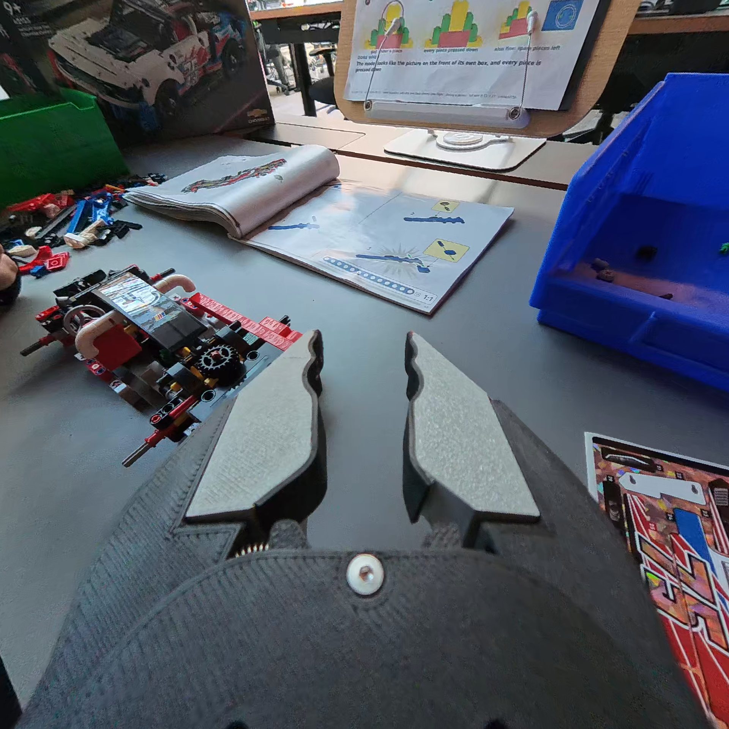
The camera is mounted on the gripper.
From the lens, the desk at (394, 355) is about 9 inches away.
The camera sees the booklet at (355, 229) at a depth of 14 inches.
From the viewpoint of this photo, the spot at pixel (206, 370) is 6 inches away.
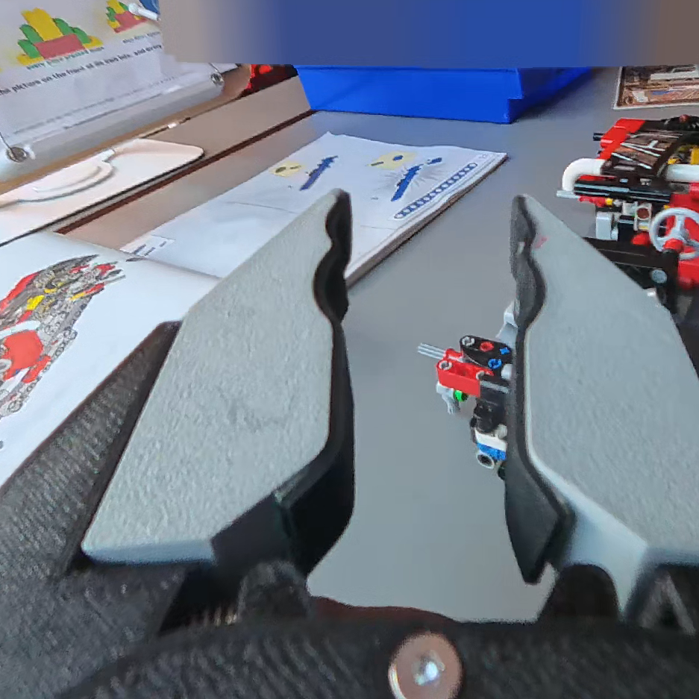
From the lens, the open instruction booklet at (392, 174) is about 18 inches away.
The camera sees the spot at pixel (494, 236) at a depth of 14 inches.
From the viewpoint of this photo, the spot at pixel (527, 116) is 20 inches away.
